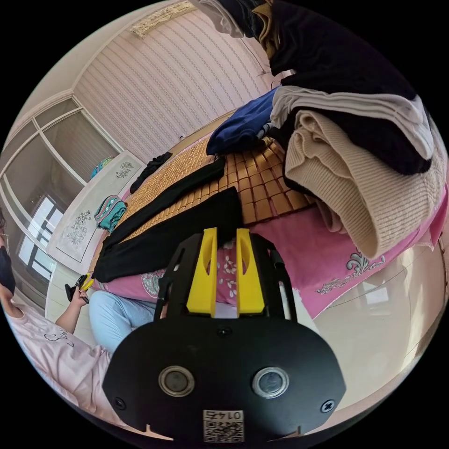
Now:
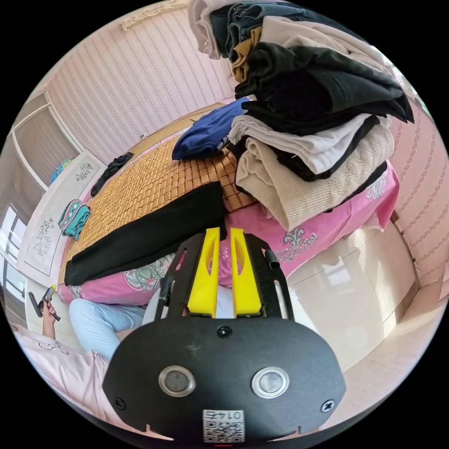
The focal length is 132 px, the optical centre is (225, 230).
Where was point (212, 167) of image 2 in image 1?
[251, 160]
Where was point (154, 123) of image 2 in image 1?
[192, 124]
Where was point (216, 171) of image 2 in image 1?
[257, 165]
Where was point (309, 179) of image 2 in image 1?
[406, 171]
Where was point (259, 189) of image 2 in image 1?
[325, 183]
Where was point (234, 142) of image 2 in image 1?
[278, 125]
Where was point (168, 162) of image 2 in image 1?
[203, 159]
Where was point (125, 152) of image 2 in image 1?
[164, 152]
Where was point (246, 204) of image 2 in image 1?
[298, 207]
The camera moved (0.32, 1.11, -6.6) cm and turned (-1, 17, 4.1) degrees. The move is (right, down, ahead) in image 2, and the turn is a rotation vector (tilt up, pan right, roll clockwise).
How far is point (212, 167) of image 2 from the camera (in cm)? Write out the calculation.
In image 1: (251, 160)
Lens distortion: too large to triangulate
Depth ≈ 32.6 cm
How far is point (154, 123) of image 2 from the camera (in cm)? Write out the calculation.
In image 1: (192, 124)
Lens distortion: too large to triangulate
Depth ≈ 117.3 cm
